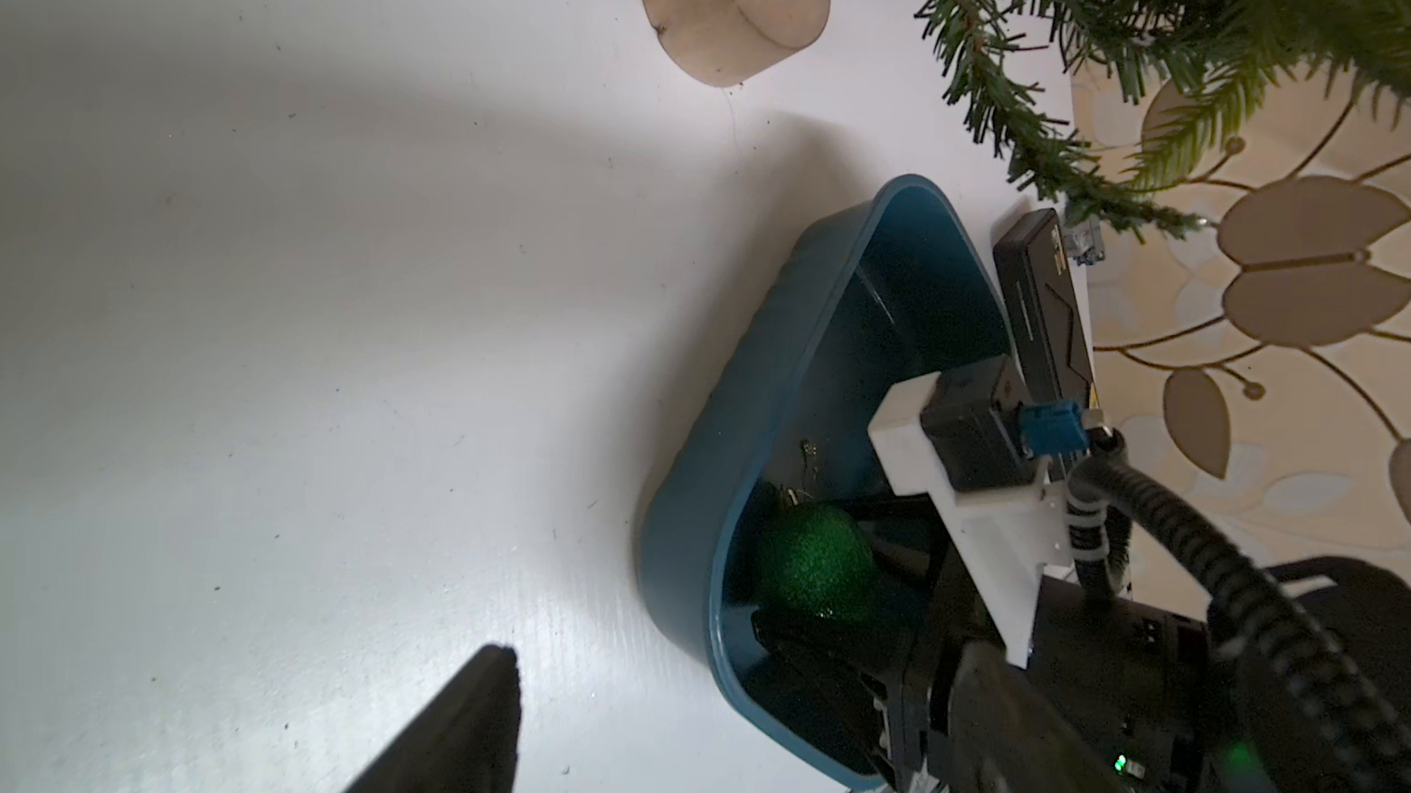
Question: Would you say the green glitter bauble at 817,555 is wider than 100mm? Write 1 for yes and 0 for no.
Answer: 0

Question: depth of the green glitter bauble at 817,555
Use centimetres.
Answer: 27cm, roughly.

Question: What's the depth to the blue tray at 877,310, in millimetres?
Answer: Around 378mm.

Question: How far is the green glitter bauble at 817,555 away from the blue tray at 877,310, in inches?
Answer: approx 6in

